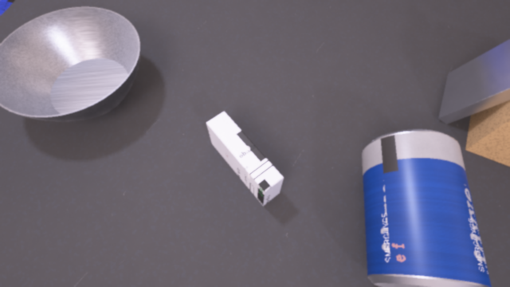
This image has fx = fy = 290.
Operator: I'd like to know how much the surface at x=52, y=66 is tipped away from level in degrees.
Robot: 53
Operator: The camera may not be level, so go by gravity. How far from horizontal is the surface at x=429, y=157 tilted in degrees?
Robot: 6
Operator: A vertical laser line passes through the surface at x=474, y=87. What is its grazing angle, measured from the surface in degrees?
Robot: 20
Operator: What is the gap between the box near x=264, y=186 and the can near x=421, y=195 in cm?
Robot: 6.7
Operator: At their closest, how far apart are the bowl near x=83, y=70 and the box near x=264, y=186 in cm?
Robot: 8.6
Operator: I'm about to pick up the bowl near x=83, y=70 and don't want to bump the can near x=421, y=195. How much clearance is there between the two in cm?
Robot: 22.2
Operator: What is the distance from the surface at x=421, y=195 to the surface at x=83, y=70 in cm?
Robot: 35.8
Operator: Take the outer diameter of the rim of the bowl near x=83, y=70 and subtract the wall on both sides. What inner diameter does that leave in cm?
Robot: 13.8
